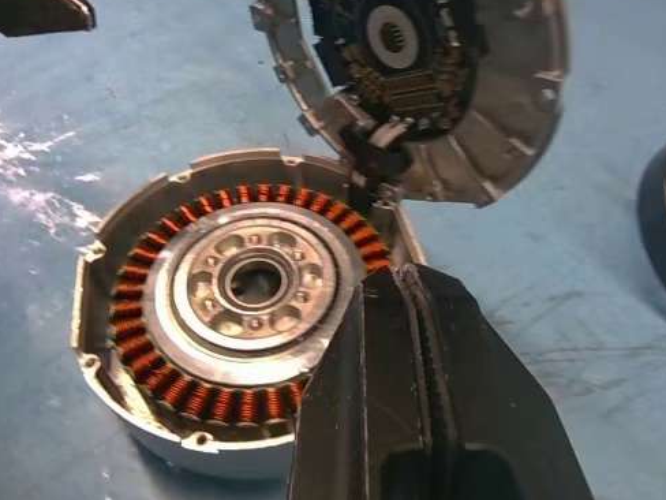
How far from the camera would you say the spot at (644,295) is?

18.8 cm

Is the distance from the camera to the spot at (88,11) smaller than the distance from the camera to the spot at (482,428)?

no

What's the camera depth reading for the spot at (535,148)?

11.3 cm

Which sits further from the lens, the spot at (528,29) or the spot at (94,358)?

the spot at (94,358)

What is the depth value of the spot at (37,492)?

14.9 cm

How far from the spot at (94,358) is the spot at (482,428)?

10.4 cm

